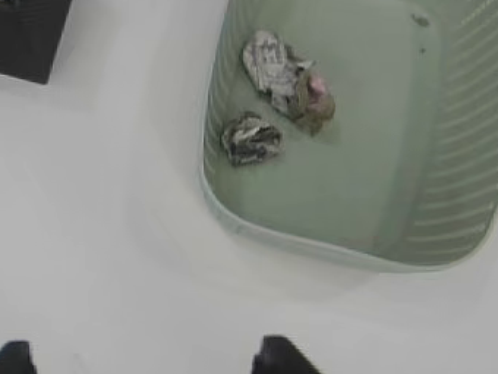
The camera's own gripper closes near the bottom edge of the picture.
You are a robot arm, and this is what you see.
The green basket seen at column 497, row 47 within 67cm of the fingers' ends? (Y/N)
Y
